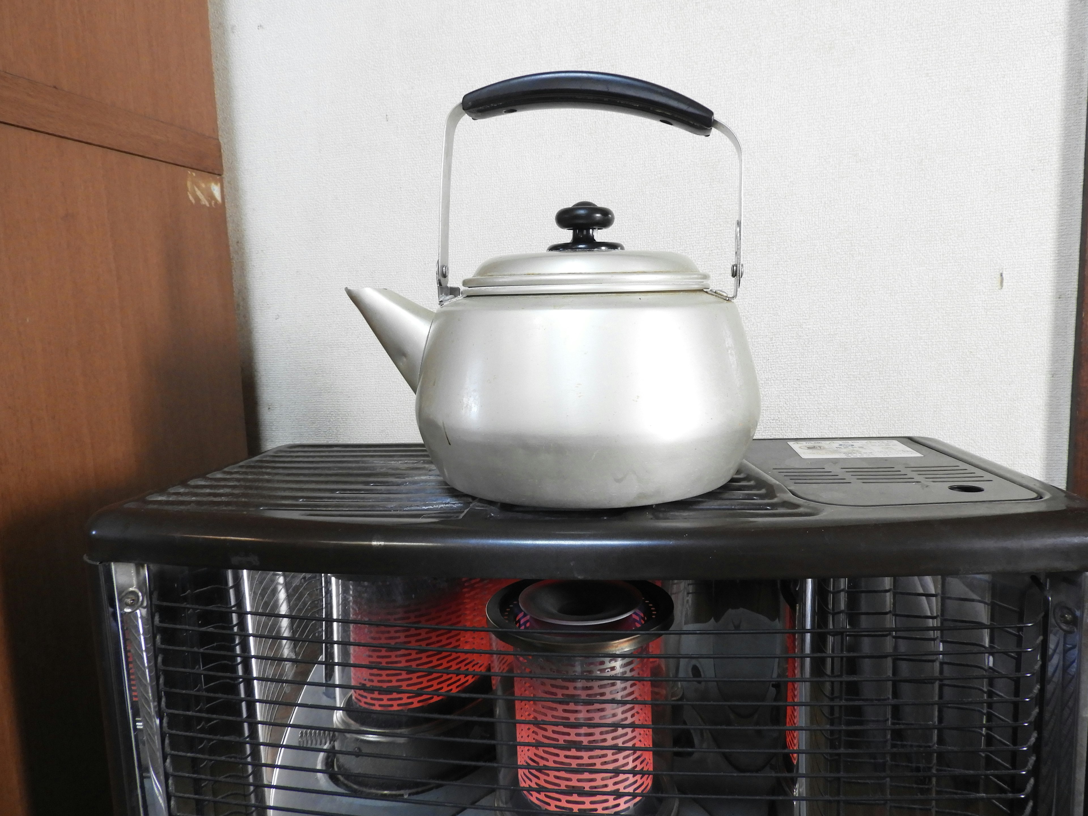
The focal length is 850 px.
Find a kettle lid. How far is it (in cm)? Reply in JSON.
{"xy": [585, 265], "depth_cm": 50.8}
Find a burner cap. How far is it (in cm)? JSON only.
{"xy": [579, 602], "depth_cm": 57.7}
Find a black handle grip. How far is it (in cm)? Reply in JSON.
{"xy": [588, 97], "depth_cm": 54.4}
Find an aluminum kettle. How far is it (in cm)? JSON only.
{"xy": [576, 343], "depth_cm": 47.9}
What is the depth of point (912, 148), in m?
0.788
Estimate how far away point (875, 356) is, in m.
0.822
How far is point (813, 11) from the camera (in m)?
0.783
